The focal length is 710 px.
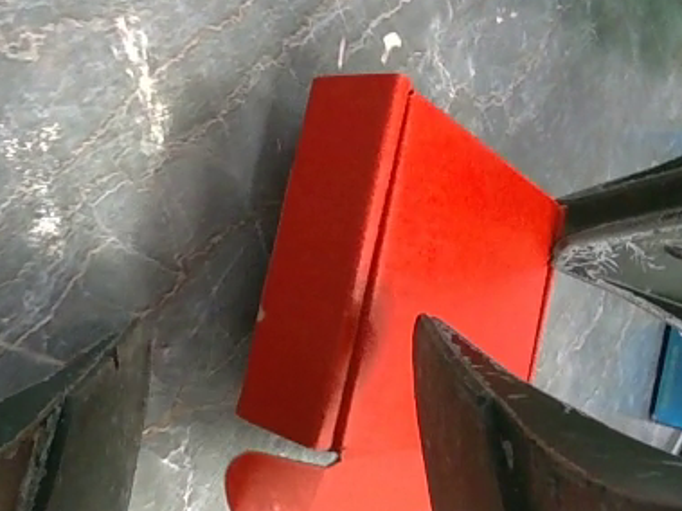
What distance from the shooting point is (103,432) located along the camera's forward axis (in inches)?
4.26

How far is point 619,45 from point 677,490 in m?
0.316

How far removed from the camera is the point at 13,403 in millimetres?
94

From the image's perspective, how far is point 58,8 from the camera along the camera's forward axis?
0.127 metres

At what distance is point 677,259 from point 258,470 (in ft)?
0.545

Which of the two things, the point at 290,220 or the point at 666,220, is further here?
the point at 666,220

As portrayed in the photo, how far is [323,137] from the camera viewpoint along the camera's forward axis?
159 mm

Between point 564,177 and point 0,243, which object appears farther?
point 564,177

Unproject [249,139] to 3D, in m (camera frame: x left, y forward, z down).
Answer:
(0.022, 0.169, -0.028)

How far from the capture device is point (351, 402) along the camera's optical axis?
152 millimetres

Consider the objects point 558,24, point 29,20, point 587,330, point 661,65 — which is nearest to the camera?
point 29,20

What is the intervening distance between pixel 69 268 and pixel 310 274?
0.050m

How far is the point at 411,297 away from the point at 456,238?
2.6 cm

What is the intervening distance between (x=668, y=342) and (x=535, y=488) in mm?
422

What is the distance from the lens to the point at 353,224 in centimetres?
15.1

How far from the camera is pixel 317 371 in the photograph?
14.9 centimetres

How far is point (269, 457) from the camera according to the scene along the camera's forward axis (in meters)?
0.146

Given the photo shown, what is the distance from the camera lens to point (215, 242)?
16.5 centimetres

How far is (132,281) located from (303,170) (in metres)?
0.045

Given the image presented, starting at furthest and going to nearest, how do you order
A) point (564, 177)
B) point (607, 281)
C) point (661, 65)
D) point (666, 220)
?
point (661, 65)
point (564, 177)
point (607, 281)
point (666, 220)

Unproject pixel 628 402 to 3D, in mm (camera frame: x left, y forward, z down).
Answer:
(-166, 421, 85)

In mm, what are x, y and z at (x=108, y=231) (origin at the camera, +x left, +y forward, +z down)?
(48, 143, -5)

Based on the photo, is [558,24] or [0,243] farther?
[558,24]
